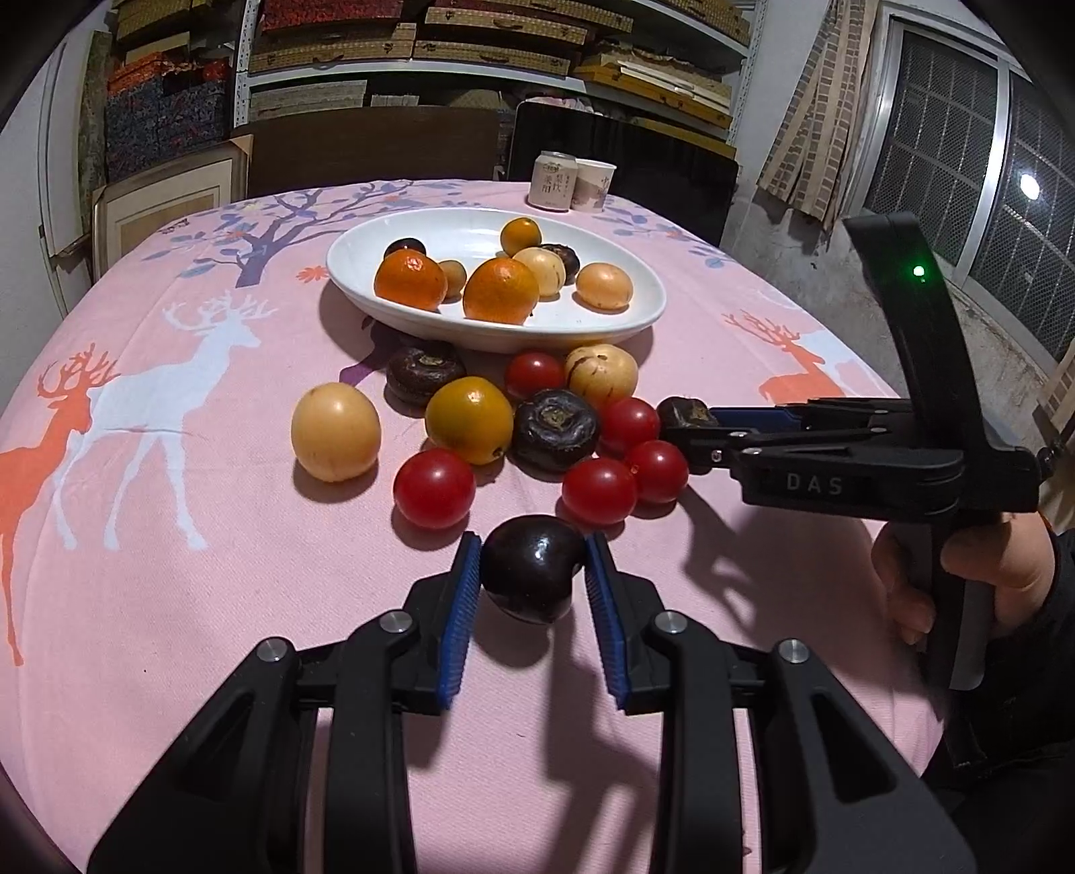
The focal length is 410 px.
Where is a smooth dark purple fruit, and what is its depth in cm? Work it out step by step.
Position in the image: (531, 557)
Edges: (513, 616), (545, 515)
Size in the image = √((545 - 513)² + (616 - 515)²) = 106 px
True size ≈ 3.1 cm
Distance from the camera = focal length × true size / size in the image = 410 × 3.1 / 106 = 12.0 cm
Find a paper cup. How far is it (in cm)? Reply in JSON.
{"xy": [595, 174], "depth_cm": 53.0}
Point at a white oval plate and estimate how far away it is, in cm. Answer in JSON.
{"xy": [464, 234], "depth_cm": 36.1}
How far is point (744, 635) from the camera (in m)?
0.141
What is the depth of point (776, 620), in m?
0.147
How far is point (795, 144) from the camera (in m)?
1.033
